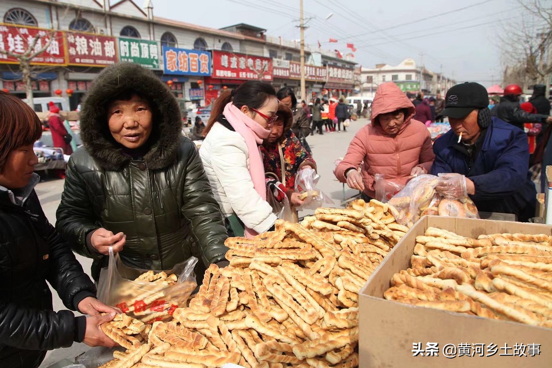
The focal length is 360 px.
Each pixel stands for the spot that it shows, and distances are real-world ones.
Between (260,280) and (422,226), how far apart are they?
86cm

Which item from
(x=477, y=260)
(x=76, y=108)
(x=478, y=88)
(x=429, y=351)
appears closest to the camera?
(x=429, y=351)

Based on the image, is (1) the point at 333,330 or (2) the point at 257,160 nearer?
(1) the point at 333,330

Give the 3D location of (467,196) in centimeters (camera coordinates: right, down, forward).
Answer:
(123, 8, 230)

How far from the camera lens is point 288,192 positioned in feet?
11.1

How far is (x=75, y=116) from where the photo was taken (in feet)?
39.3

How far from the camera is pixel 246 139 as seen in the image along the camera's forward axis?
2.59 meters

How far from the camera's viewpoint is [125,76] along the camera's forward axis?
1896 millimetres

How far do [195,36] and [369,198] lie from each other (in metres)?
28.4

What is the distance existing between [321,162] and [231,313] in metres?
10.4

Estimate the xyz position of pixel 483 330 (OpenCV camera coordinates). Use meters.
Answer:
(0.51, 0.36, 0.88)

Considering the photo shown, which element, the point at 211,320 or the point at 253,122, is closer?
the point at 211,320

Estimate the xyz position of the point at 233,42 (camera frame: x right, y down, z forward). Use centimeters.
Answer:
(-384, -1270, 3206)

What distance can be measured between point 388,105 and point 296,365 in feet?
7.58

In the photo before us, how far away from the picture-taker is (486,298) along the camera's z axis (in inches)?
41.9

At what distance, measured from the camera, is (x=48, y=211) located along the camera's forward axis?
6.97 metres

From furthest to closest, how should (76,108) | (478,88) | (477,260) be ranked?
(76,108) > (478,88) > (477,260)

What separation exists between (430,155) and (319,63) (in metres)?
44.4

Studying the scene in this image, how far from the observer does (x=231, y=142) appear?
8.10 ft

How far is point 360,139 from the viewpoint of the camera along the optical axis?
3.29 meters

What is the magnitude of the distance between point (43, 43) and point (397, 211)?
21747 millimetres

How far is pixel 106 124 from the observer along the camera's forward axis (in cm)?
206

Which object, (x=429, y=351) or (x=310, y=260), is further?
(x=310, y=260)
